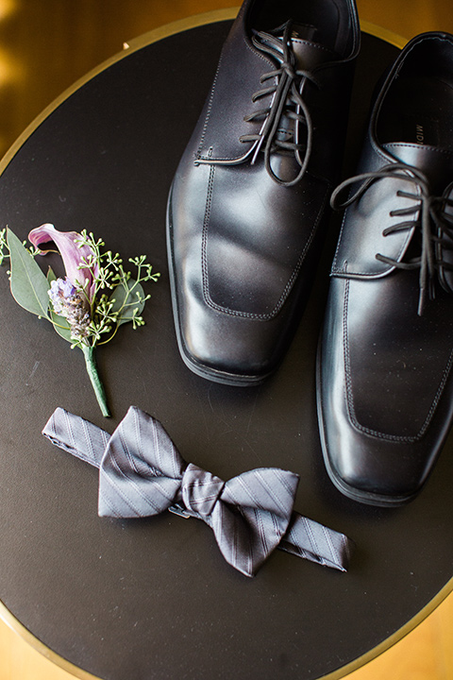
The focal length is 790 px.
Q: Report the depth value at the gray striped bow tie. [millimeters] Leave out the unit.
A: 443
Q: So how far away from us is the green eucalyptus leaf seen at x=27, y=279 in this picture? [millimeters] Leave out the unit.
A: 491
Q: I need to know: is the purple calla lily over 200 mm from the camera?
A: Yes
Q: Depth to the point at x=1, y=213, please. [millimeters] Leave out the unit.
A: 523
